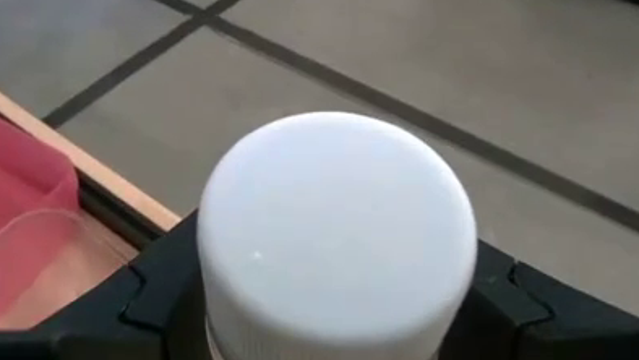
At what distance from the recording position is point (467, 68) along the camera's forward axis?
6.365 feet

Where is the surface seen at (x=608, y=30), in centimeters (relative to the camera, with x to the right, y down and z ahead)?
(113.2, -59.4, 214.7)

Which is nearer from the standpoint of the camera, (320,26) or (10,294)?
(10,294)

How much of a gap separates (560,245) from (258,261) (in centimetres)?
158.3

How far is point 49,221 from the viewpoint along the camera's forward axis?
0.347 metres

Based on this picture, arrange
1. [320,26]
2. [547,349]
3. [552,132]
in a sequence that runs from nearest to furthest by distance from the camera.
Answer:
[547,349] < [552,132] < [320,26]

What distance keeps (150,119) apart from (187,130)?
13.7 cm

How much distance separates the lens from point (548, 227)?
153.0 centimetres

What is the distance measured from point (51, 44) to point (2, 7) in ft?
1.232

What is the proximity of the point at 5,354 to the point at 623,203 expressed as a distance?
1.808 meters

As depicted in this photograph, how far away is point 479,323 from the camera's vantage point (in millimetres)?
72

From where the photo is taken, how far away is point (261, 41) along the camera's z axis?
1955mm

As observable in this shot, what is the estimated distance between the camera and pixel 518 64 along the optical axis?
197.3cm

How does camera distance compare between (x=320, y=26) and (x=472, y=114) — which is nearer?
(x=472, y=114)

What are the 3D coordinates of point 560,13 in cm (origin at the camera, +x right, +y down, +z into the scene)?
(97.5, -68.1, 220.1)

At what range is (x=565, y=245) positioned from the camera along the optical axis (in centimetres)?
149.7

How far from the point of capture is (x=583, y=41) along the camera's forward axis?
209.2 cm
